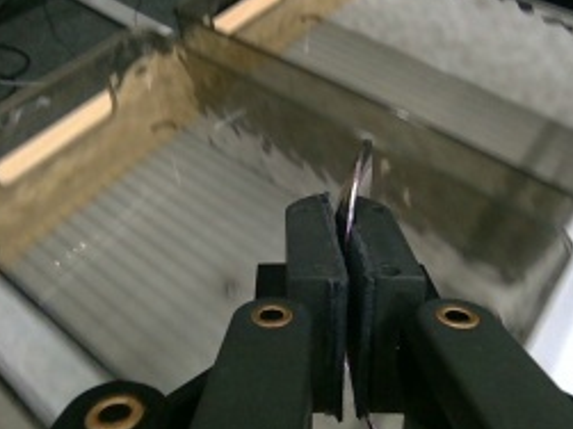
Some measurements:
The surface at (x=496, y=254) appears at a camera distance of 25.5 centimetres.
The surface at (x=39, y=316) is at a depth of 26.0 centimetres.
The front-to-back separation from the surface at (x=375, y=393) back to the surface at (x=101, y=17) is 151.8 centimetres.
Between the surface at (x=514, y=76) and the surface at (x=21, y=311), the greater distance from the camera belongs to the surface at (x=514, y=76).
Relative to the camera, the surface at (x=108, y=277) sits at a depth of 27.5 centimetres.
